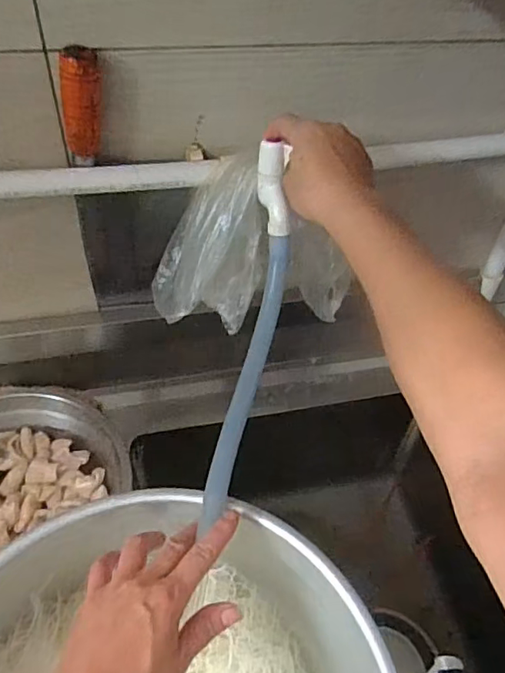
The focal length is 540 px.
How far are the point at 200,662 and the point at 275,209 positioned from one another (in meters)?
0.407

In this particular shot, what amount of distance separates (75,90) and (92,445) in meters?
0.403

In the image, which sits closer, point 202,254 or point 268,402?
point 202,254

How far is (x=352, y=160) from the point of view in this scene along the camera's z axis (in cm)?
42.5

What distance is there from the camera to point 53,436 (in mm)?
687

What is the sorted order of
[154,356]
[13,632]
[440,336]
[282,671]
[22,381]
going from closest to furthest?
[440,336] < [13,632] < [282,671] < [22,381] < [154,356]

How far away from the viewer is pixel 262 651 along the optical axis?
1.624 feet

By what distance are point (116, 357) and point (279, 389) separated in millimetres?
250

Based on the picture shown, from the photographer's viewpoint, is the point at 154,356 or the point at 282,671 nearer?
the point at 282,671

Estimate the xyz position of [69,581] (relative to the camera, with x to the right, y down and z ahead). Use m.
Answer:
(-0.164, 0.221, 0.486)

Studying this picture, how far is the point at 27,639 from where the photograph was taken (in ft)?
1.459

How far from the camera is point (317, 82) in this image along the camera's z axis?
2.238 ft

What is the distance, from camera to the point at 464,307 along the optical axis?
0.300 m

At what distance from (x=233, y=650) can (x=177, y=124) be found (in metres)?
0.504

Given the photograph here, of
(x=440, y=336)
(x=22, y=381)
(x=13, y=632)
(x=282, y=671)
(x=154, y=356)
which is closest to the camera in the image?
(x=440, y=336)

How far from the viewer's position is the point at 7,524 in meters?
0.605

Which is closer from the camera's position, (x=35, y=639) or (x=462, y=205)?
(x=35, y=639)

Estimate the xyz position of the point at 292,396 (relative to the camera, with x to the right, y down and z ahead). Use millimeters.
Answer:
(59, 89, 808)

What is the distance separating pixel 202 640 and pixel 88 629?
7.7 cm

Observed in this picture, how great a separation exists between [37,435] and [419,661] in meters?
0.607

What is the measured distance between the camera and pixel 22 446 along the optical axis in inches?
26.56

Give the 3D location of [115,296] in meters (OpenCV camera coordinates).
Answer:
(-0.172, -0.051, 0.677)

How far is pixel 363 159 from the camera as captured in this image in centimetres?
44.1
